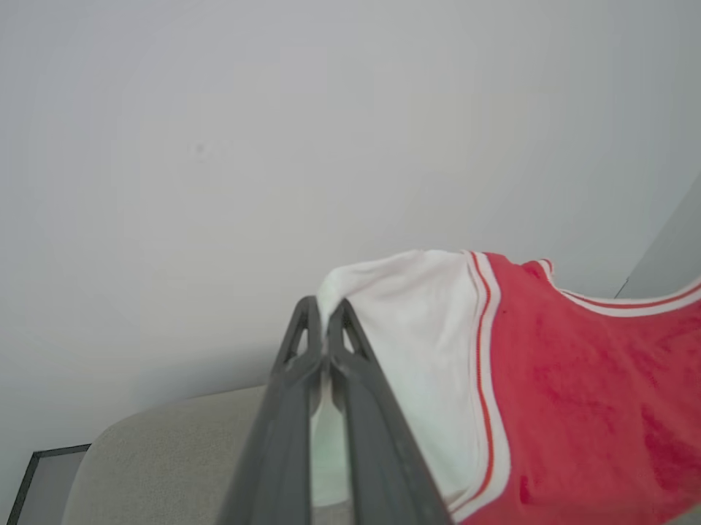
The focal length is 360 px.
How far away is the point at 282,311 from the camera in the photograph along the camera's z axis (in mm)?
566

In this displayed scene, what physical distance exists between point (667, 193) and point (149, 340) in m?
0.837

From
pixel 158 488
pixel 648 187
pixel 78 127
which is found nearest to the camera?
pixel 78 127

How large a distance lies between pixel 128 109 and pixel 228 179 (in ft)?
0.394

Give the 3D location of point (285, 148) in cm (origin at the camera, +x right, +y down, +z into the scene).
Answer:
(-7.3, -12.9, 39.9)

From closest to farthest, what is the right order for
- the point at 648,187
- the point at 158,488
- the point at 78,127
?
1. the point at 78,127
2. the point at 158,488
3. the point at 648,187

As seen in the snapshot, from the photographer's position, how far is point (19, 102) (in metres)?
0.316

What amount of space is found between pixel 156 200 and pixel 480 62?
0.394 m

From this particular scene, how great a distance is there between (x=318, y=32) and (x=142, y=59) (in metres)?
0.169

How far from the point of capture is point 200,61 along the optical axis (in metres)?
0.328

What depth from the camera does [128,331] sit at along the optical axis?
1.766 feet

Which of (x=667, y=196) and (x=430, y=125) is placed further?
(x=667, y=196)

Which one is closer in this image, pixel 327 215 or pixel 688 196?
pixel 327 215

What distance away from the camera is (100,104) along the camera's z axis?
332 millimetres

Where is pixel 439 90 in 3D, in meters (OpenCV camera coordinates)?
(0.097, -0.189, 0.392)

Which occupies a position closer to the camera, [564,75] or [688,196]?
[564,75]

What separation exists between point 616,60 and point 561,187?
0.538 feet

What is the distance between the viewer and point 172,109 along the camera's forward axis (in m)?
0.349

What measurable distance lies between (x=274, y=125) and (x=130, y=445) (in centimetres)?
44.9

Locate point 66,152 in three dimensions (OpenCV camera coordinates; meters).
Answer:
(-0.303, -0.118, 0.355)

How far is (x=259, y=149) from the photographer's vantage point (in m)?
0.393

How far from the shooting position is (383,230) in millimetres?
500

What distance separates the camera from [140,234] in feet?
1.423
